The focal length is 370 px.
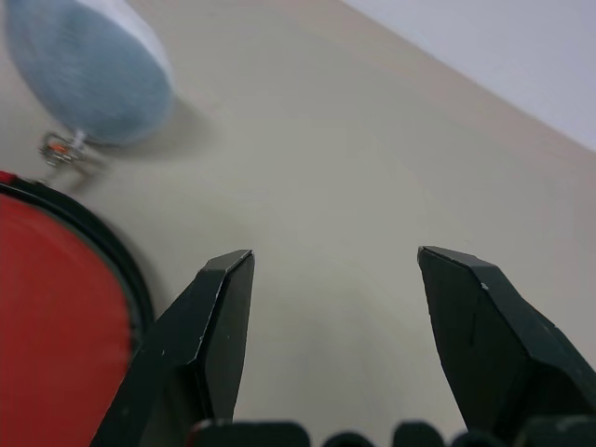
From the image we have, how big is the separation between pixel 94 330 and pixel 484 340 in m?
0.15

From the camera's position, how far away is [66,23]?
6.68 inches

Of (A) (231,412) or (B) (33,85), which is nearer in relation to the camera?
(A) (231,412)

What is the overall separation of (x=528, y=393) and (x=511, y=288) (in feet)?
0.06

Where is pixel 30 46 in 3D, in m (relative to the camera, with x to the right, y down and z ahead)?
(-0.122, -0.082, 0.169)

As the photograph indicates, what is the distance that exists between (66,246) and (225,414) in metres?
0.14

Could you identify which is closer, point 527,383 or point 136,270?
point 527,383

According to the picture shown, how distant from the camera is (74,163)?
0.655 feet

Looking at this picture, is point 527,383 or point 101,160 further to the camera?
point 101,160

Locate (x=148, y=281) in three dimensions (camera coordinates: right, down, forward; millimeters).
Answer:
(-70, 28, 178)

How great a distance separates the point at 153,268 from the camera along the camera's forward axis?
0.18 metres

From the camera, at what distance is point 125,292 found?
0.17m

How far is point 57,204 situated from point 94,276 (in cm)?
4.0

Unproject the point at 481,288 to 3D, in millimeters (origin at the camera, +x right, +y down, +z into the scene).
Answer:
(37, 13, 72)

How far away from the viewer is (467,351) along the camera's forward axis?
7.5 centimetres

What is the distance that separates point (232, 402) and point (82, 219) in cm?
13.9

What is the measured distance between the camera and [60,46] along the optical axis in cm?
17.2

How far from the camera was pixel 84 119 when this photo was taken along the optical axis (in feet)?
0.62

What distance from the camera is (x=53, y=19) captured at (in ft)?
0.55

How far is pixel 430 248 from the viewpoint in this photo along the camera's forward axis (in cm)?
10.0

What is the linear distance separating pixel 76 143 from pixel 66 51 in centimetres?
4.6
